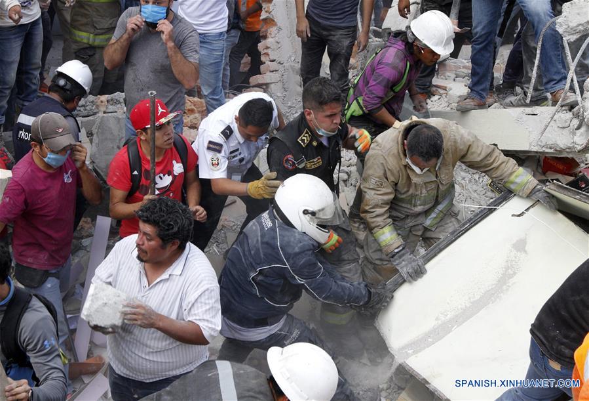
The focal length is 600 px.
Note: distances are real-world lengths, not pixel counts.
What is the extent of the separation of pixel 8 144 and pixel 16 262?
6.23 feet

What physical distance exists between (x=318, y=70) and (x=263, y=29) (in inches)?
69.5

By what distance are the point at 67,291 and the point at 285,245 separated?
2.27 metres

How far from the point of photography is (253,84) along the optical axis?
757 cm

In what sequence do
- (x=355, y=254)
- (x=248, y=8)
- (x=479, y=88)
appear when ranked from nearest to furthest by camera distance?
(x=355, y=254) → (x=479, y=88) → (x=248, y=8)

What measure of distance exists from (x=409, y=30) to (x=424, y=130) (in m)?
1.18

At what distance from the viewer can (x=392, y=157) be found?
13.5 ft

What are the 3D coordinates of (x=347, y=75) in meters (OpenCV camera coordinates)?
(0.55, -1.30, 6.18)

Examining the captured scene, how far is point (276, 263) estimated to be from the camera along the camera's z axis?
137 inches

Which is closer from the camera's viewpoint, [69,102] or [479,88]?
[69,102]

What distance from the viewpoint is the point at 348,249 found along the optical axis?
14.3ft

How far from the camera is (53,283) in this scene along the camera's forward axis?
407cm

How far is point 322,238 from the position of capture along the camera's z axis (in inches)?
138

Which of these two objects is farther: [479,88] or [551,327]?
[479,88]

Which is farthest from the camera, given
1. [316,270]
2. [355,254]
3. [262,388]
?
[355,254]

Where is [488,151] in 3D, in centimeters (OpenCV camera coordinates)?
(135, -34, 416)

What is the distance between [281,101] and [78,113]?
2.43 meters

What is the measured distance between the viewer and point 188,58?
15.4ft

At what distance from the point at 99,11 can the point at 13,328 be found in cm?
398

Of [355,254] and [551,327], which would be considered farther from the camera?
[355,254]

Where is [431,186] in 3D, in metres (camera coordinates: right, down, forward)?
(0.97, -0.10, 4.23)

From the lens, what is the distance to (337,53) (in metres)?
6.05

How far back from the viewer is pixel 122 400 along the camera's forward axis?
3307 mm
